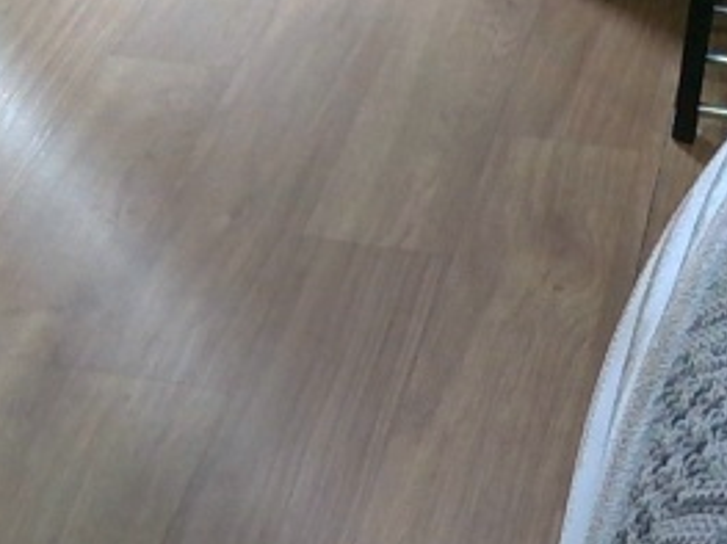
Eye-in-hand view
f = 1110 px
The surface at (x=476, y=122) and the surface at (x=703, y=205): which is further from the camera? the surface at (x=476, y=122)
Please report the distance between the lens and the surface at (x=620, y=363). 14.6 cm
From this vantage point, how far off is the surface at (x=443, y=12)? 96.8 cm
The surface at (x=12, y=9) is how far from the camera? 102.3 cm
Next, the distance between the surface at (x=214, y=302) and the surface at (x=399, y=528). 21.7 cm
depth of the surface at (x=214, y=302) 75.6 cm
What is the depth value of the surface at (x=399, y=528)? 62.4 cm
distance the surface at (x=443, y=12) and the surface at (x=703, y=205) 85.0 cm
